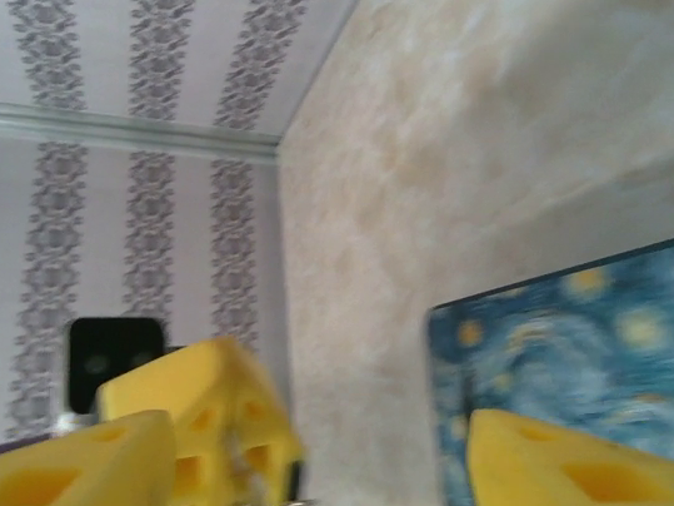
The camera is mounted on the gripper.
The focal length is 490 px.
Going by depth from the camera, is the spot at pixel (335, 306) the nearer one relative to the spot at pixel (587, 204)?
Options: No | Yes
No
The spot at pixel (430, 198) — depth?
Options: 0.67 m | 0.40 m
0.40 m
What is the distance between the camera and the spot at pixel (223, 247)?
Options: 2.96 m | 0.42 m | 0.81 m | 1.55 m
0.81 m
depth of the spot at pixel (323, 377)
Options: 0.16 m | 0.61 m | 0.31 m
0.61 m
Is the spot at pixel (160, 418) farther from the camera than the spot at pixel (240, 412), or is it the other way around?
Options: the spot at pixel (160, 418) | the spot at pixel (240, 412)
the spot at pixel (240, 412)
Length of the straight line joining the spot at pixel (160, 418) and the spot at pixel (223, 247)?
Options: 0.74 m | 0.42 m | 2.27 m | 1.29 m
0.74 m
